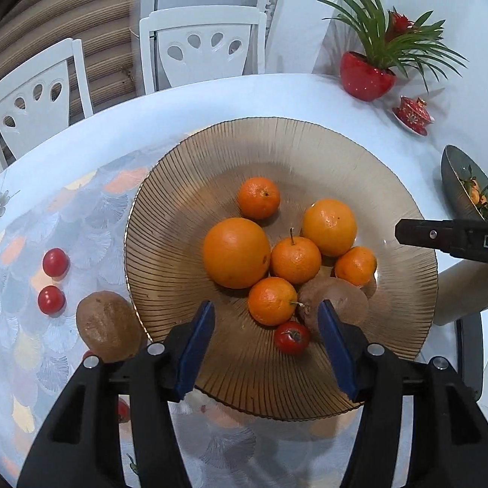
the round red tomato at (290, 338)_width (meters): 0.03
